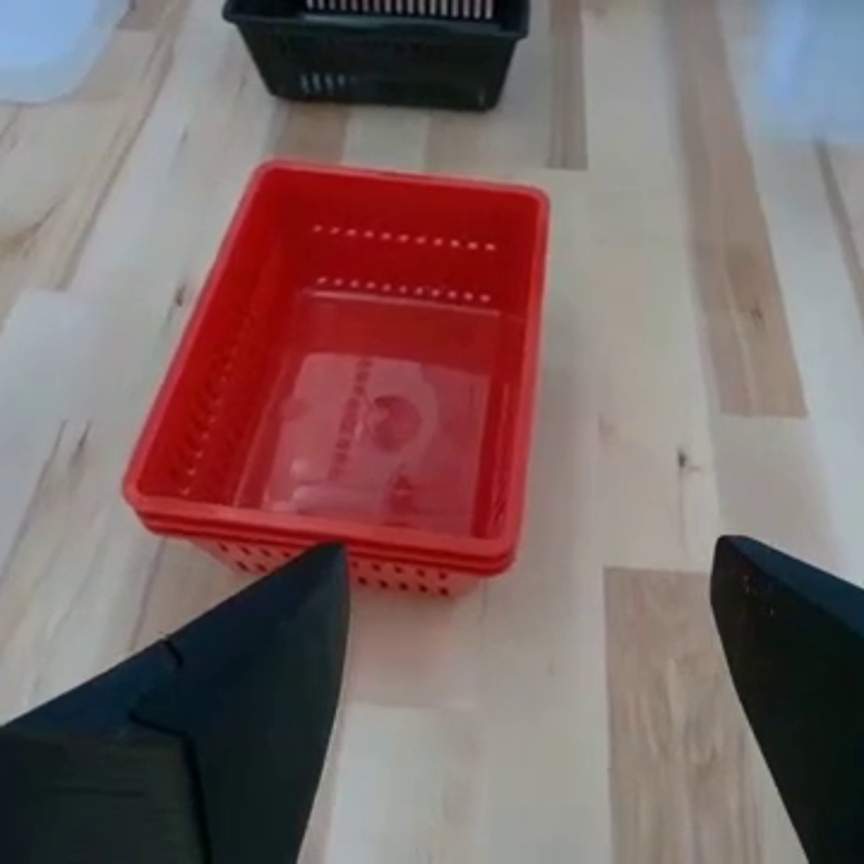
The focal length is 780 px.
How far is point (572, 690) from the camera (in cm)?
26.7
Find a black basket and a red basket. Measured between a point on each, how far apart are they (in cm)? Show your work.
Black basket: at (385, 51), depth ≈ 40.7 cm
Red basket: at (337, 430), depth ≈ 31.1 cm
Offset in the image plane ≈ 20.1 cm
Depth offset = 40.7 − 31.1 = 9.6 cm
Distance = √(offset in the image plane² + depth offset²) = √(20.1² + 9.6²) = 22.3 cm
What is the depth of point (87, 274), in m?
0.36
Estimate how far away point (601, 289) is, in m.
0.37
